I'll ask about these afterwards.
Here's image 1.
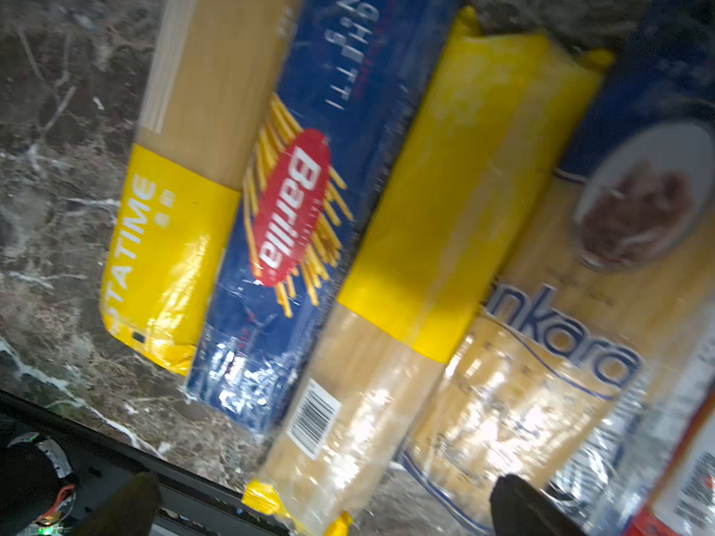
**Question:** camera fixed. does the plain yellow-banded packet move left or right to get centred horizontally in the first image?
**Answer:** left

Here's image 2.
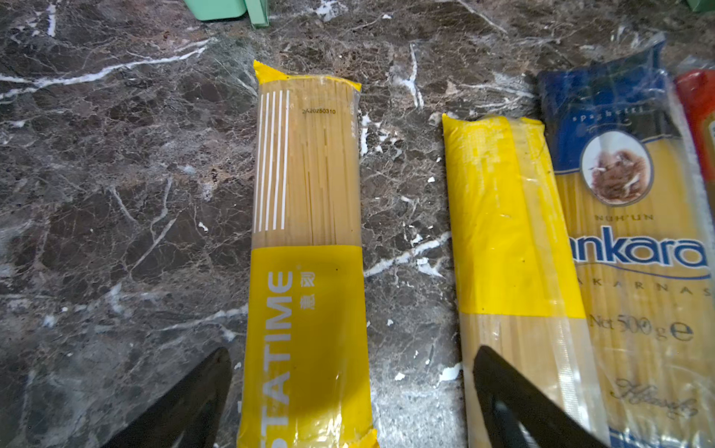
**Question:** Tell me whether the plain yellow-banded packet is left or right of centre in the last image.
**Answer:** right

